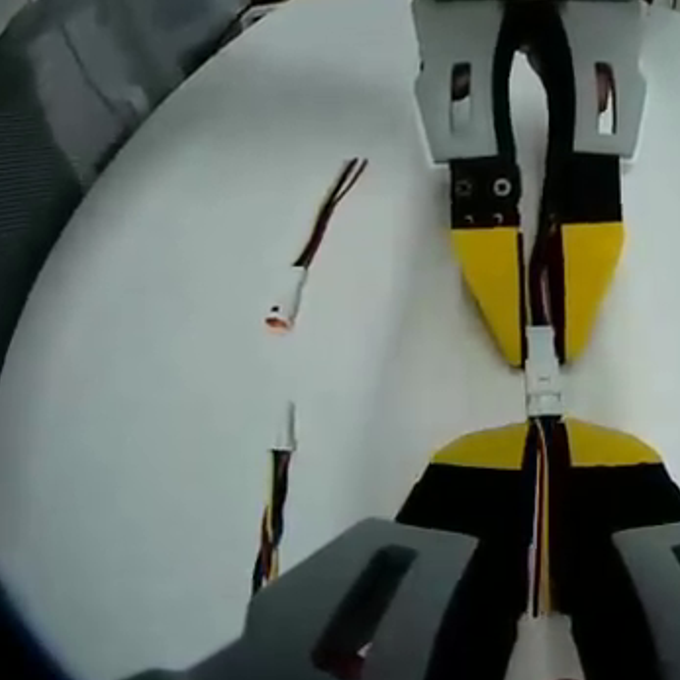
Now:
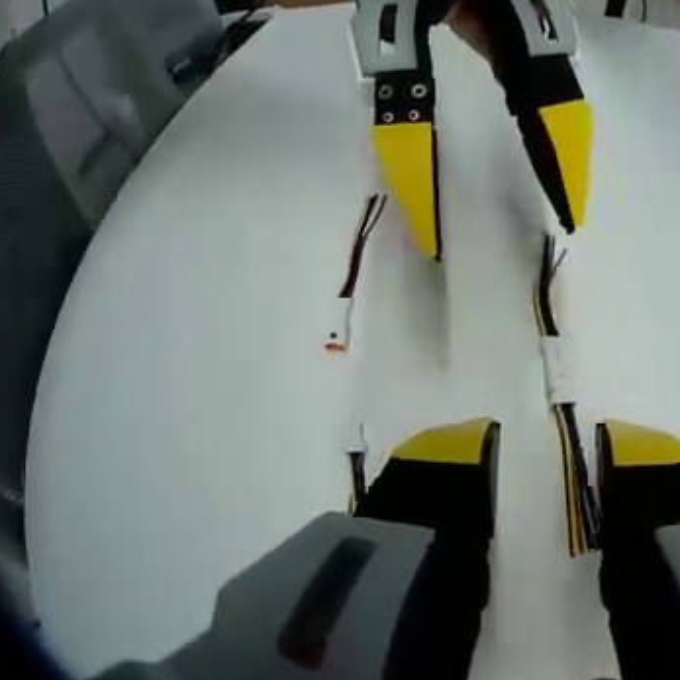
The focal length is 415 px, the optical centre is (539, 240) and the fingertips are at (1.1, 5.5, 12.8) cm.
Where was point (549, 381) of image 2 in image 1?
[529, 385]
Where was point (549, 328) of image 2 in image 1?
[537, 315]
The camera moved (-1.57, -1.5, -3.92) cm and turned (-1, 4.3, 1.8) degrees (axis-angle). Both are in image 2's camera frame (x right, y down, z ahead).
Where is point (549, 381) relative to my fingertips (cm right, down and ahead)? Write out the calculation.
Match in image 1: (529, 385)
Lens distortion: small
Corrected for the turn = (529, 385) rotated by (1, -4.3, -1.8) degrees = (502, 378)
Disparity in x = 502 - 549 = -47 px
Pixels from centre = 502 - 539 = -37 px
Depth = (focal length * move right - pixels from centre * move ahead) / disparity = (415 * (-1.57) - (-37) * (-3.92)) / (-47) = (-651.55 - 145.04) / (-47) = -796.59 / (-47) = 16.9 cm
Right of the camera ≈ 0.4 cm
Down from the camera ≈ 6.0 cm
From the fingertips = (right, down, depth) - fingertips = (0.4, 6.0, 16.9) - (1.1, 5.5, 12.8) = (-0.7, 0.5, 4.1) cm
Would the fingertips close on that exact spot? no
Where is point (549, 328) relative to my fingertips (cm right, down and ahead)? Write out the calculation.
Match in image 1: (537, 315)
Lens distortion: small
Corrected for the turn = (537, 315) rotated by (1, -4.3, -1.8) degrees = (508, 308)
Disparity in x = 508 - 549 = -41 px
Pixels from centre = 508 - 539 = -31 px
Depth = (focal length * move right - pixels from centre * move ahead) / disparity = (415 * (-1.57) - (-31) * (-3.92)) / (-41) = (-651.55 - 121.52) / (-41) = -773.07 / (-41) = 18.9 cm
Right of the camera = (x - centre x) * depth / focal length = (549 - 539) * 18.9 / 415 = 0.5 cm
Down from the camera = (y - centre y) * depth / focal length = (328 - 240) * 18.9 / 415 = 4.0 cm
From the fingertips = (right, down, depth) - fingertips = (0.5, 4.0, 18.9) - (1.1, 5.5, 12.8) = (-0.6, -1.5, 6.1) cm
Would the fingertips close on that exact spot? no
